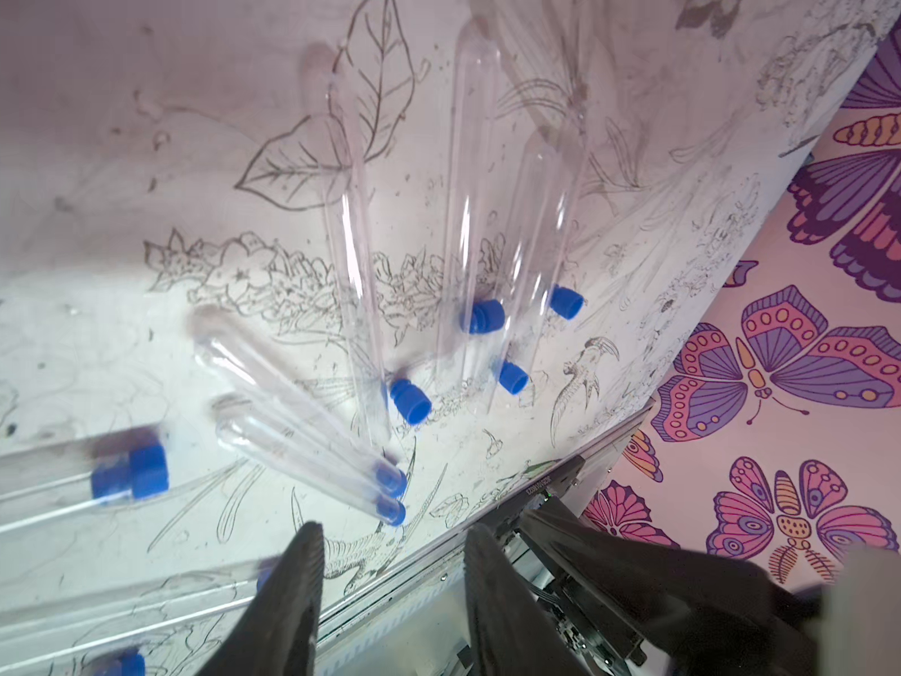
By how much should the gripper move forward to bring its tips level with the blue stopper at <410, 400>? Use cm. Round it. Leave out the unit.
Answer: 9
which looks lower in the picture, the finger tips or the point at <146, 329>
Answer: the finger tips
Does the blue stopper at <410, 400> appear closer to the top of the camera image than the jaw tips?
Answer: yes
